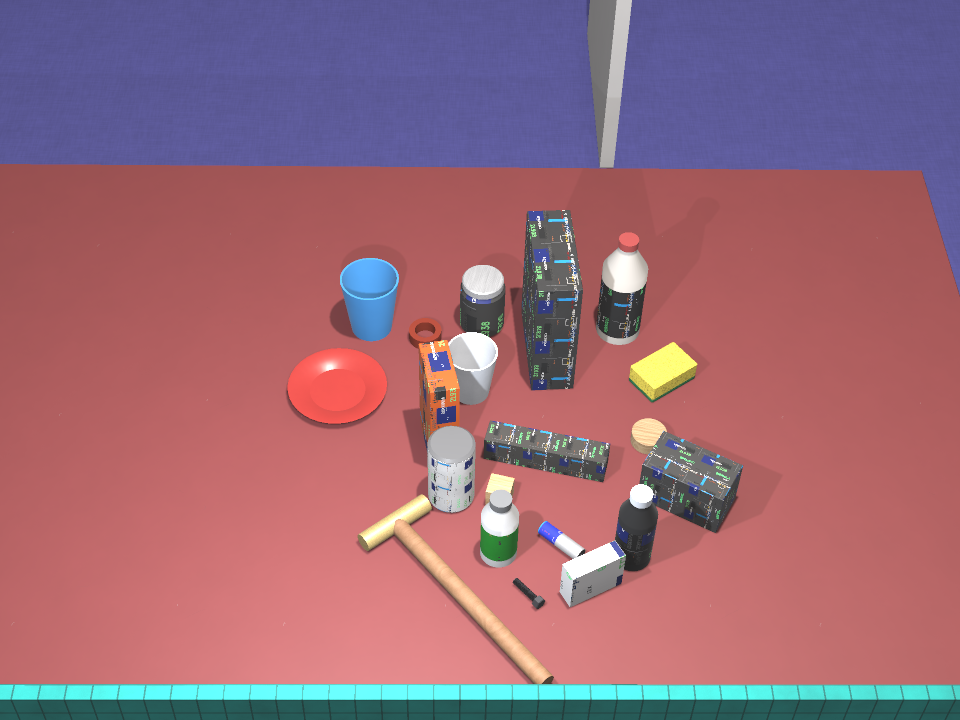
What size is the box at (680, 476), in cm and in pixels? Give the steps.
Physical size ≈ 13.5 cm
Endpoints: (645, 461), (733, 501)
Size in pixels = √((733 − 645)² + (501 − 461)²) = 97 px
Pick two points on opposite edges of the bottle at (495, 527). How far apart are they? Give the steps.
Physical size ≈ 5.0 cm
Endpoints: (481, 527), (518, 529)
Size in pixels = √((518 − 481)² + (529 − 527)²) = 37 px
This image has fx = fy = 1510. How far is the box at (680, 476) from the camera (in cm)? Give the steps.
Distance from the camera = focal length × physical size ÷ size in pixels = 1510 × 13.5 ÷ 97 = 210.2 cm
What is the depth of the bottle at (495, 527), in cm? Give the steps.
Distance from the camera = focal length × physical size ÷ size in pixels = 1510 × 5.0 ÷ 37 = 204.1 cm
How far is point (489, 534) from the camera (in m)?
2.030
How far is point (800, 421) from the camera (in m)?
2.264
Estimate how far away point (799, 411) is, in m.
2.277
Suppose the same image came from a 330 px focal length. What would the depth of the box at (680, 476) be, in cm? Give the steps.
Distance from the camera = focal length × physical size ÷ size in pixels = 330 × 13.5 ÷ 97 = 45.9 cm
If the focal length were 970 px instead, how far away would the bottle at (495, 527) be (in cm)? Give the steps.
Distance from the camera = focal length × physical size ÷ size in pixels = 970 × 5.0 ÷ 37 = 131.1 cm
